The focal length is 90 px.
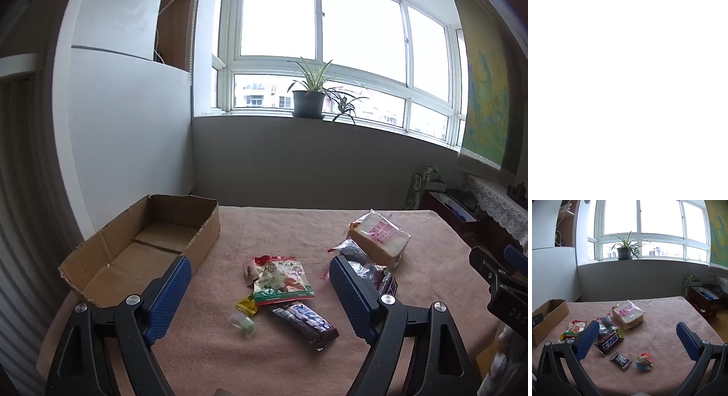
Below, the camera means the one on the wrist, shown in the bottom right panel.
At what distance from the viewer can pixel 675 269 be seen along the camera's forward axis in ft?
2.699

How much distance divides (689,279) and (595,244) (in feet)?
4.945

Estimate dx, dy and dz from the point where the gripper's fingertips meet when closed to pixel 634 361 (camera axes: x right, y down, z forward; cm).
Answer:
(-0.2, 11.9, 5.7)

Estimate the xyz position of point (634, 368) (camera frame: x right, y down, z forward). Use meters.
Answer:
(0.006, 0.161, 0.167)

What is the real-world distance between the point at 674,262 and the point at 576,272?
0.996m

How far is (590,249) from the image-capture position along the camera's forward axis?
1.200m

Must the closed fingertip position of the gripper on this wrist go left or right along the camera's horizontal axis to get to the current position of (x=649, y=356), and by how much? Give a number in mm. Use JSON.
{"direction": "right", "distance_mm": 34}

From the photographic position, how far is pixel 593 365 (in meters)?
0.173

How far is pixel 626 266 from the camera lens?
82.3 centimetres

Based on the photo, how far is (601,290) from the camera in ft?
3.010

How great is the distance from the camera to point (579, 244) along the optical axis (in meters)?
0.780

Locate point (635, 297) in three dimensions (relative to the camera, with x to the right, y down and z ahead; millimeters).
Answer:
(58, -7, 948)

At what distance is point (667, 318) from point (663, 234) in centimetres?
161.4

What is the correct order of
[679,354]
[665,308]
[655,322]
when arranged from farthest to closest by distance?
[665,308], [655,322], [679,354]

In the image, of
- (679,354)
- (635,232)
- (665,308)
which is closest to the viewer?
(679,354)

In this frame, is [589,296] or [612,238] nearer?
[589,296]

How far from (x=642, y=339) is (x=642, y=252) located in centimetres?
152.7

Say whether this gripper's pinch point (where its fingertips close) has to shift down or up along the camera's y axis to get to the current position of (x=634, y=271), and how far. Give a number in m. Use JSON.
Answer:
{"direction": "up", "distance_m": 0.281}

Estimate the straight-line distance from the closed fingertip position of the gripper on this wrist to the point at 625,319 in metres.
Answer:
0.173

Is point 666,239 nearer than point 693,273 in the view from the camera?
No

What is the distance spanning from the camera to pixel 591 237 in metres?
1.031

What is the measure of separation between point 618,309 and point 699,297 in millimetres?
685

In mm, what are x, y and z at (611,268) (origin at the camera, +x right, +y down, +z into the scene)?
(-176, -275, 833)

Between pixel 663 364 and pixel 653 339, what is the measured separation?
87mm

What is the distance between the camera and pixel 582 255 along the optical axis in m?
0.885

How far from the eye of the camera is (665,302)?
1.429 feet

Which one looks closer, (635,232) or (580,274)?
(580,274)
